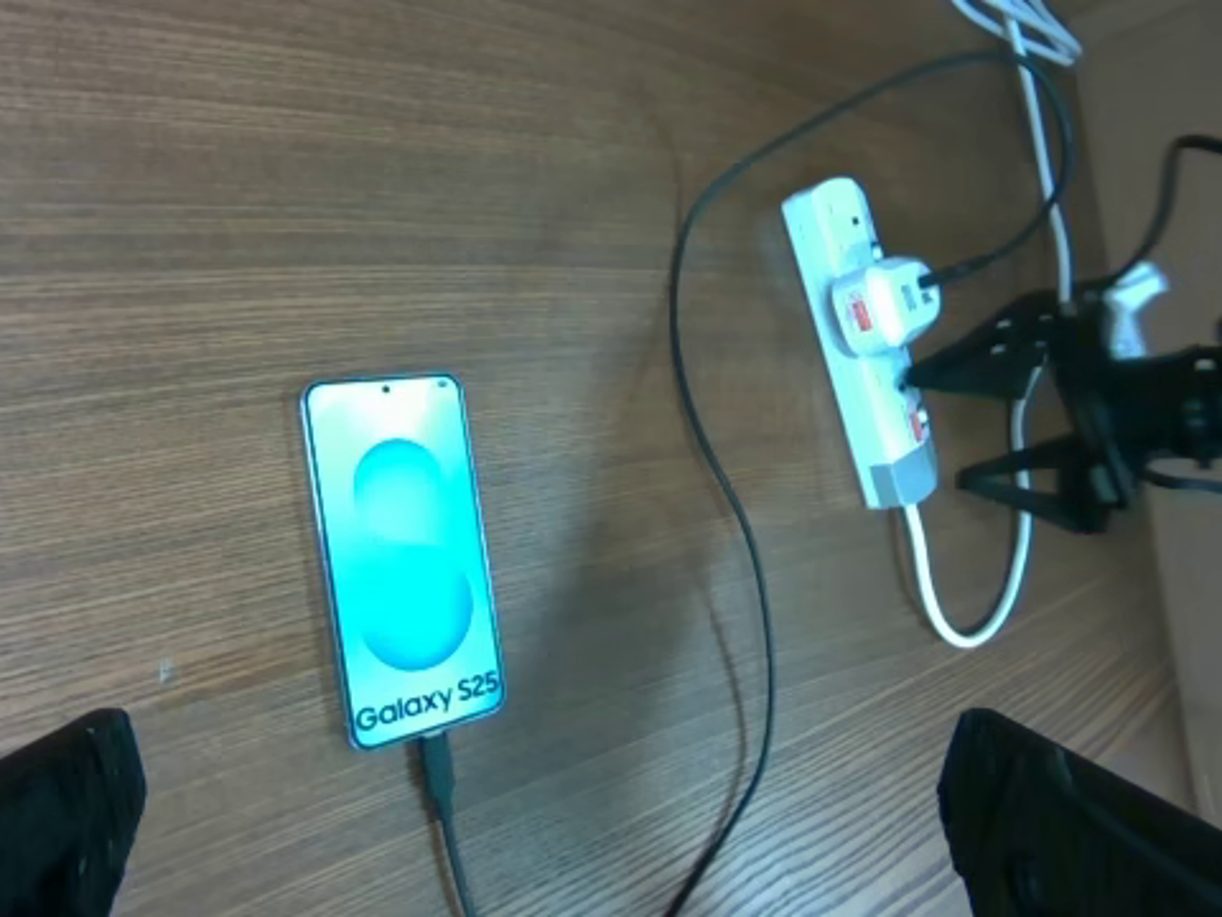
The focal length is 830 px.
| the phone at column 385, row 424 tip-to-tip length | 14.4 centimeters |
